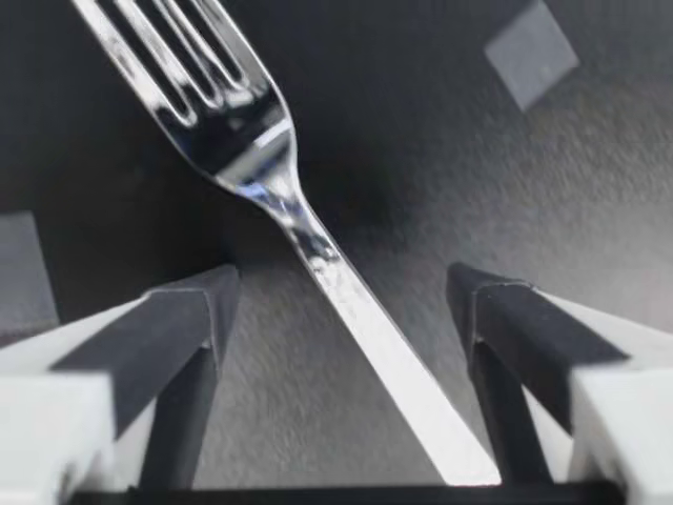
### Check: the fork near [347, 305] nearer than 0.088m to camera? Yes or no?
No

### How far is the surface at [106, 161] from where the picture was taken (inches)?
Roughly 5.5in.

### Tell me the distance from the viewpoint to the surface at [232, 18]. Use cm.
Maybe 13.6cm.

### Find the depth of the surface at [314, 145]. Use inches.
It's 5.9in away.

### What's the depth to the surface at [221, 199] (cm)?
It's about 14.8cm away.

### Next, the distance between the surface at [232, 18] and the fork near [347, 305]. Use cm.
About 7.1cm, straight-line.

